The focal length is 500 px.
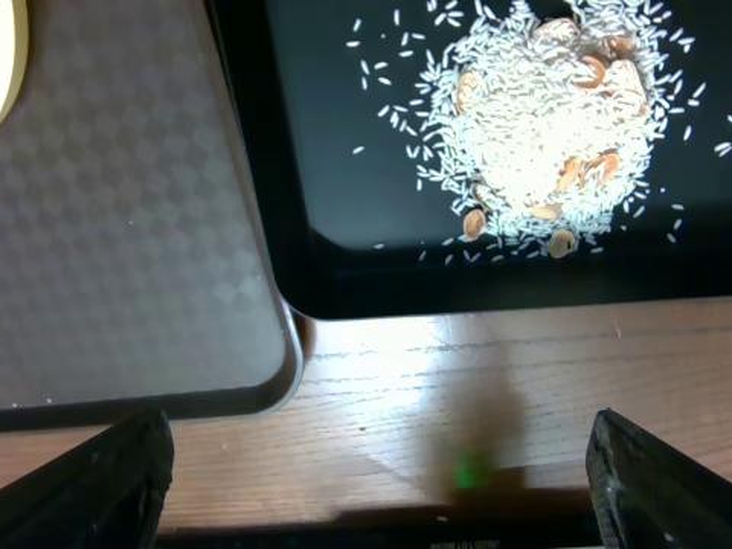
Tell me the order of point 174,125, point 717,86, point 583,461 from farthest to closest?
1. point 583,461
2. point 174,125
3. point 717,86

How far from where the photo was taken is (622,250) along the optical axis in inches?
9.86

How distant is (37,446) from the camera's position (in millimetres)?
376

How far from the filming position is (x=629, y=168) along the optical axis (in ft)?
0.761

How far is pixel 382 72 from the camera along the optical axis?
0.775 ft

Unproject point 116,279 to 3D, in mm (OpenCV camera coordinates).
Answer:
(-154, 3, 307)

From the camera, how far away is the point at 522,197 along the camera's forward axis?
0.801 ft

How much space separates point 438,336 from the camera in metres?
0.290

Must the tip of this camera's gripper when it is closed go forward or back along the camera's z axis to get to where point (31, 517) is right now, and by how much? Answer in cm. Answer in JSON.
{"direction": "back", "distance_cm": 3.3}

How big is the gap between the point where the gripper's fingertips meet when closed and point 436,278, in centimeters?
17.8

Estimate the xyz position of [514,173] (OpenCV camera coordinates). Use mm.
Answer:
(72, -49, 239)

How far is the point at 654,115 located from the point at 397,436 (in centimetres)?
23.4

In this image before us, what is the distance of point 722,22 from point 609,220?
0.095 m

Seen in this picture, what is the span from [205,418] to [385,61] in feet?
0.803

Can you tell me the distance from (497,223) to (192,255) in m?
0.175

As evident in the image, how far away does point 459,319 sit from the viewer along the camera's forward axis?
0.283 m

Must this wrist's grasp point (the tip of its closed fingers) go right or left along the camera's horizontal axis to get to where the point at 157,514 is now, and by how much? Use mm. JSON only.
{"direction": "left", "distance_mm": 41}

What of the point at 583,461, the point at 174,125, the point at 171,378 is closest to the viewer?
the point at 174,125

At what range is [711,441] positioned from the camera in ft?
0.957

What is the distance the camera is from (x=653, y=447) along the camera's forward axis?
0.079 meters

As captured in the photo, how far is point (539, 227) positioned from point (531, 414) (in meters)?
0.121

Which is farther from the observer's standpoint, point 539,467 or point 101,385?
point 101,385

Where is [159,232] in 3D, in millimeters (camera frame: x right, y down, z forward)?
(-120, -25, 290)

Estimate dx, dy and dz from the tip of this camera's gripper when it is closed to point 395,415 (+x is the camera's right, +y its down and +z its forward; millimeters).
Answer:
(18, 56, 222)

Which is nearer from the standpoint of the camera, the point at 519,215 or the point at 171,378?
the point at 519,215

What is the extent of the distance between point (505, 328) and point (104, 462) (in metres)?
0.238

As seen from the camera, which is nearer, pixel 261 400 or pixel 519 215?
pixel 519 215
